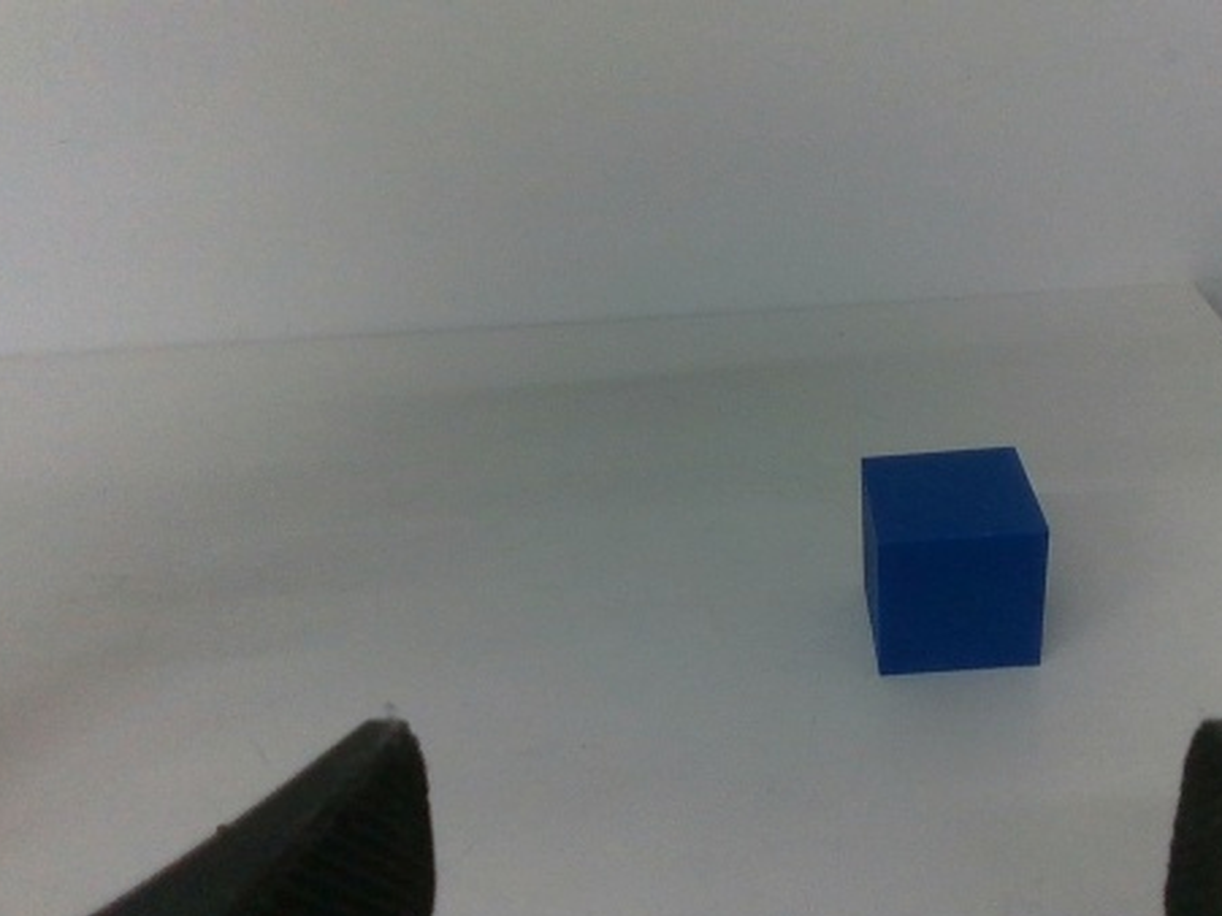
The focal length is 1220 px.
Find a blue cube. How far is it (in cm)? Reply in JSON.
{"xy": [957, 554], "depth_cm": 35.8}
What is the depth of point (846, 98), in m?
0.578
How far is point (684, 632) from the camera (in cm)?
40.9
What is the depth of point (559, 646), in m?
0.408
